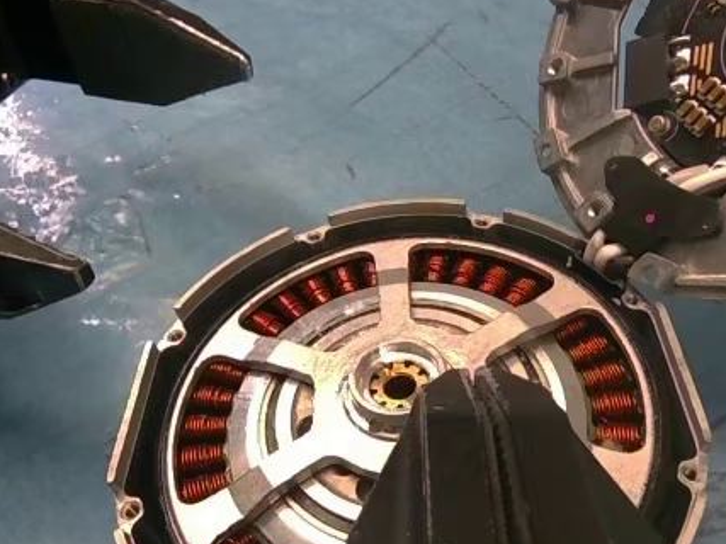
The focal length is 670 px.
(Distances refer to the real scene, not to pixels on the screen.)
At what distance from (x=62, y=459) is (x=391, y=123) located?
13.8 centimetres

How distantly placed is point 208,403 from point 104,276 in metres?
0.084

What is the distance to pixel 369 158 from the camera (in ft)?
0.680

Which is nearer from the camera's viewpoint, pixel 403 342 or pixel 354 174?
pixel 403 342

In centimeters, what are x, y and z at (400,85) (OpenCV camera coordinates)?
(1.3, -6.4, 23.4)

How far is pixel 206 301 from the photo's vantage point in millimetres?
130

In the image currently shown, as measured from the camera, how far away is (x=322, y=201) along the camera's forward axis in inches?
7.73

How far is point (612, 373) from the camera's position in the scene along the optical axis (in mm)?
111

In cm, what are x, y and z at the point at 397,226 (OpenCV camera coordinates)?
(0.7, -0.9, 13.8)

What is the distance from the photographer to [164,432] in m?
0.112

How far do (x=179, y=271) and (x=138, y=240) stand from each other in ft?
0.067

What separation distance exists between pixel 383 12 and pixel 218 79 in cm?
12.7

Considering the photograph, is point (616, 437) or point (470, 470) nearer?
point (470, 470)

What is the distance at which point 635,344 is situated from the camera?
0.111m

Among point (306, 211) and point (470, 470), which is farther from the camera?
point (306, 211)

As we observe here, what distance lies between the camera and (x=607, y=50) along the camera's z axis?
0.129 metres

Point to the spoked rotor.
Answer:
(398, 417)

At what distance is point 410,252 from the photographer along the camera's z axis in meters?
0.134
